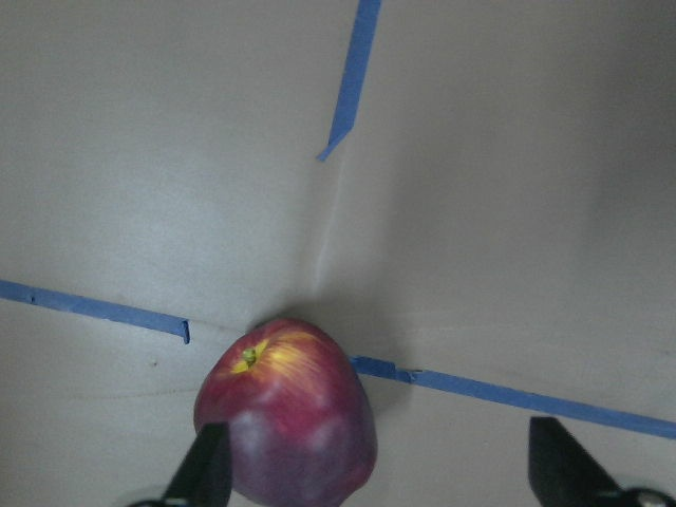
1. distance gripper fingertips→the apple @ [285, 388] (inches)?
Close to 2.1 inches.
